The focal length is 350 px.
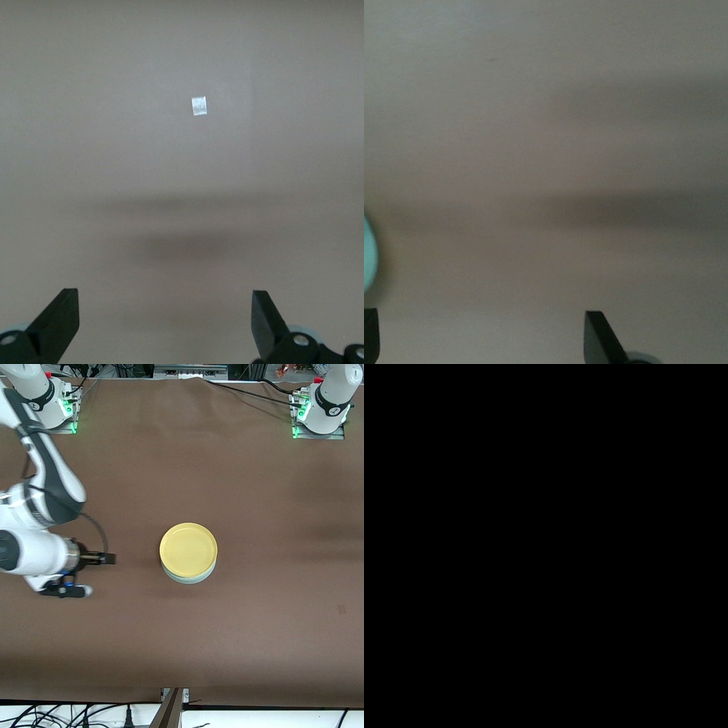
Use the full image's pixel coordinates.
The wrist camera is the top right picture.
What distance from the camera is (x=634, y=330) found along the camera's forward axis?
1.189 feet

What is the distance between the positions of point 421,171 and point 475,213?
65 millimetres

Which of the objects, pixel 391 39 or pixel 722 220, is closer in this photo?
pixel 391 39

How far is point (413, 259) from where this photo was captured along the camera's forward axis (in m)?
0.355

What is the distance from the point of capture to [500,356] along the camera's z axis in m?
0.389

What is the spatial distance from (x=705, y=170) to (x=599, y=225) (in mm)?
99

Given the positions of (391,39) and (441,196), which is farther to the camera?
(441,196)

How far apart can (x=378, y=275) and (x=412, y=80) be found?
215 mm

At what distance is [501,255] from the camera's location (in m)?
0.345

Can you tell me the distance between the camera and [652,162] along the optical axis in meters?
0.303

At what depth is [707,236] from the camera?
1.057 feet

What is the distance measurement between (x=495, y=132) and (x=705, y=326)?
27.7cm

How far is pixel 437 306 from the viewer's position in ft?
1.224

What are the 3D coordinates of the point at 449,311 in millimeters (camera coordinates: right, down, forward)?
(-107, 143, 374)

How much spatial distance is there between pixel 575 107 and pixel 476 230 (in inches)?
5.88

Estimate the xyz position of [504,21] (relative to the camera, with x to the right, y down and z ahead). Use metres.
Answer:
(-0.033, -0.126, 0.274)

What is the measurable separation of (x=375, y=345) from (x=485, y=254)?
0.209 meters

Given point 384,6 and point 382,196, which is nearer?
point 384,6

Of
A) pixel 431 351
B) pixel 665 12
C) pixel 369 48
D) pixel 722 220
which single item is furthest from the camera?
pixel 431 351

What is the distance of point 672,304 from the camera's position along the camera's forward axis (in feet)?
1.143

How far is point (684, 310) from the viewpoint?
349mm

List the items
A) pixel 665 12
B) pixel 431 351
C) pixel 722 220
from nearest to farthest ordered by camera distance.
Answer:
pixel 665 12 < pixel 722 220 < pixel 431 351

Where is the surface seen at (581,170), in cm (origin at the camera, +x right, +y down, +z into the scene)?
(3.0, -1.0, 31.0)
